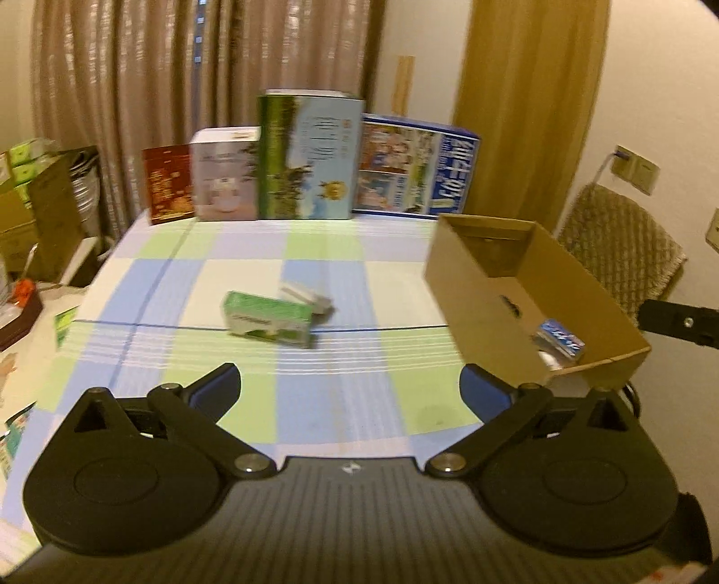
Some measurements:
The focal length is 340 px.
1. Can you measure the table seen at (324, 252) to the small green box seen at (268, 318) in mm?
244
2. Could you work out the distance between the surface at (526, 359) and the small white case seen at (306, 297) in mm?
284
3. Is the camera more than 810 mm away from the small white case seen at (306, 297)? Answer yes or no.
No
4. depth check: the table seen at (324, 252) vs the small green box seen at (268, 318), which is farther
table
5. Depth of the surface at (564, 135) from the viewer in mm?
802
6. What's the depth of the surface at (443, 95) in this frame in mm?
769
